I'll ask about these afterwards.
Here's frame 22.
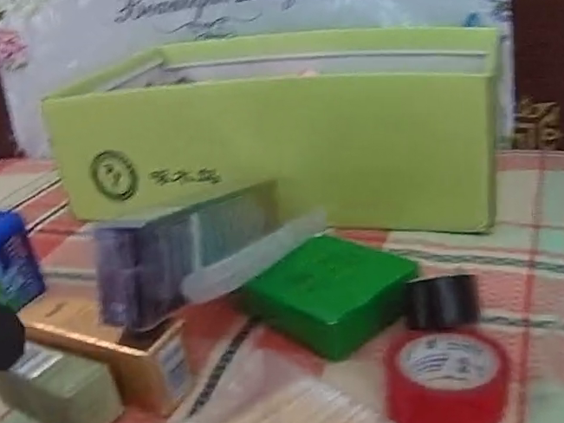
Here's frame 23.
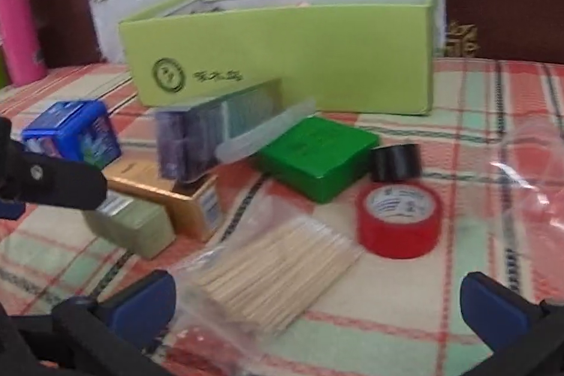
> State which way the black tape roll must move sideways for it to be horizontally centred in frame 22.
left
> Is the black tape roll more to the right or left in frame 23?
right
